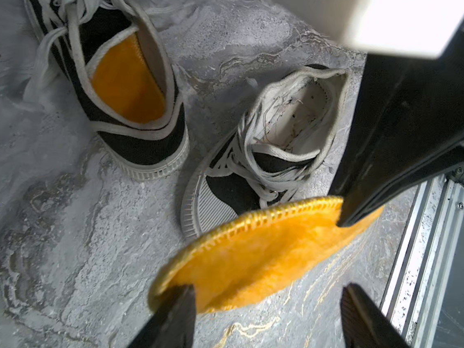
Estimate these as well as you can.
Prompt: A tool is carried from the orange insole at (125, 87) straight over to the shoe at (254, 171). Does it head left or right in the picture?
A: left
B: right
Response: B

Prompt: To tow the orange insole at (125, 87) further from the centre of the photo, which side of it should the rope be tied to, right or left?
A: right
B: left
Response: B

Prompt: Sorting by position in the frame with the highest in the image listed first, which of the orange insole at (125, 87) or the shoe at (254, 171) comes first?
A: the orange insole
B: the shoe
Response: A

